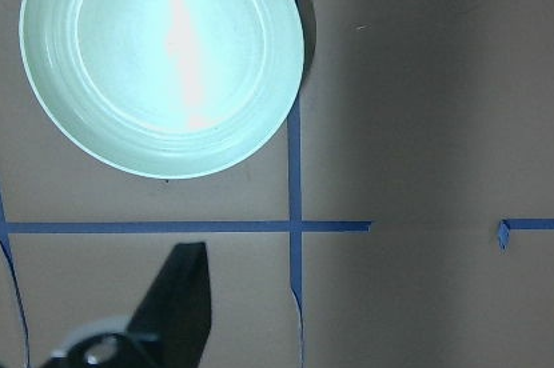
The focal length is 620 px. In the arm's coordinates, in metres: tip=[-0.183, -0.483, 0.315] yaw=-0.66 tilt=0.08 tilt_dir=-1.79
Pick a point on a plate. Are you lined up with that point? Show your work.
Plate: at (162, 36)
Going straight down, the gripper lands at: (360, 39)
Offset right in the image ≈ -0.144 m
Offset up in the image ≈ 0.006 m
Image right, in the arm's axes = (cos(yaw), sin(yaw)) = (cos(-0.66), sin(-0.66)) = (0.790, -0.613)
Image up, in the arm's axes = (-sin(yaw), cos(yaw)) = (0.613, 0.790)
Move = offset right * image right + offset up * image up = -0.144 * (0.790, -0.613) + 0.006 * (0.613, 0.790) = (-0.110, 0.093) m
Goal = tip + move = (-0.183, -0.483) + (-0.110, 0.093) = (-0.293, -0.390) m
Distance to move = sqrt((-0.110)^2 + 0.093^2) = 0.144 m
Lined up (within 0.02 m)? 0.144 >= 0.02, so no
